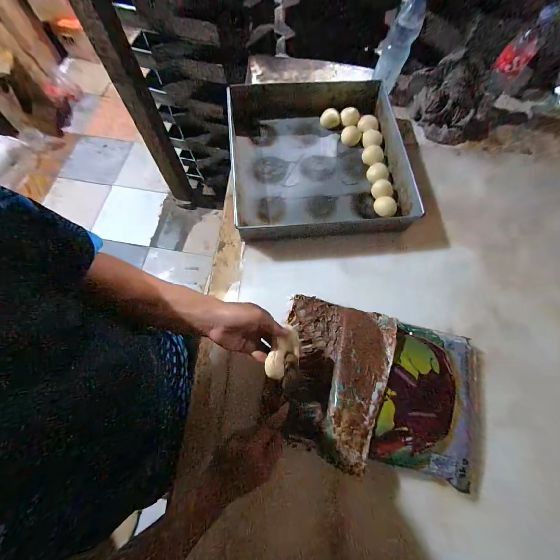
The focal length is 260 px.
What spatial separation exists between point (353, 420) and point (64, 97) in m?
2.794

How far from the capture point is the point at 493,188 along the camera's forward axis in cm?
67.1

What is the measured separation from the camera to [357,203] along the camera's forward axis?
25.23 inches

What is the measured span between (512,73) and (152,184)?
1.837 metres

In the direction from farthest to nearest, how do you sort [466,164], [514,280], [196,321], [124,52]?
[124,52]
[466,164]
[514,280]
[196,321]

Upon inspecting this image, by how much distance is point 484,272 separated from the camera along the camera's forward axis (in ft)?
1.922

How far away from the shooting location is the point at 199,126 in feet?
4.349

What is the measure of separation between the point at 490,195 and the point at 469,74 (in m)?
0.314

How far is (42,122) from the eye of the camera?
1.816 meters

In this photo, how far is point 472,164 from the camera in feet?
2.292

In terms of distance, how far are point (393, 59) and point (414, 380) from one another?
2.685 feet

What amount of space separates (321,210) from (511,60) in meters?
0.596

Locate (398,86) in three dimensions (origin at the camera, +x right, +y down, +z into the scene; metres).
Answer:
(0.363, -0.594, 0.786)

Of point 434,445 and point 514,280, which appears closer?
point 434,445

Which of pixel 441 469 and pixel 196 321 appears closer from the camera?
pixel 196 321

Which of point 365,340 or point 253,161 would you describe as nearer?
point 365,340

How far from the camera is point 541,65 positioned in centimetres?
74.8

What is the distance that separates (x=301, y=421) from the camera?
18.31 inches

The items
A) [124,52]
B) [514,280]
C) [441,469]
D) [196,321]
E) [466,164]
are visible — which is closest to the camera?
[196,321]

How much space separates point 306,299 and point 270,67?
0.727 metres

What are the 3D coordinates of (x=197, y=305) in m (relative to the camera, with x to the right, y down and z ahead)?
(-0.122, 0.038, 0.380)

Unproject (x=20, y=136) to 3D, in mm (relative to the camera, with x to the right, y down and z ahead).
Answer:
(-1829, -1009, 1804)

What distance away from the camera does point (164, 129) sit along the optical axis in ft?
4.599
